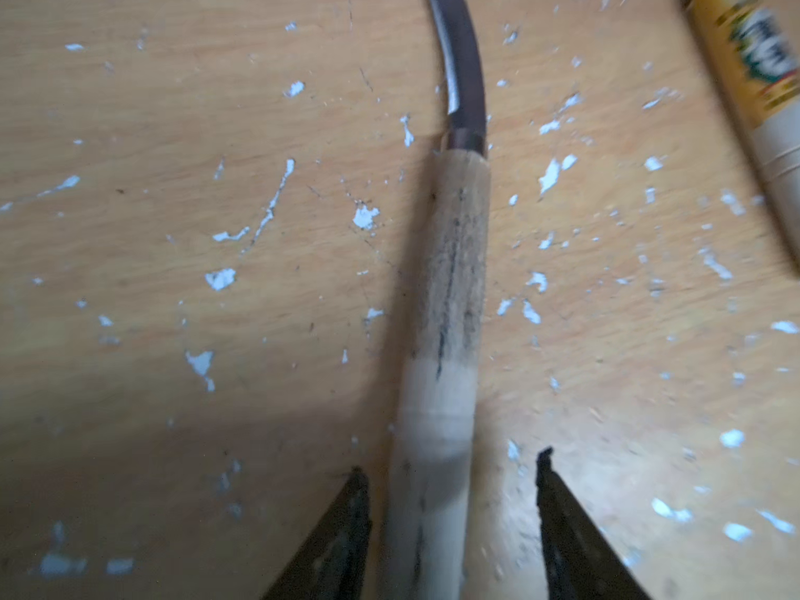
- the plain sickle at pixel [449, 275] vertical alignment error from the tool axis, hand camera: 0.04 metres up
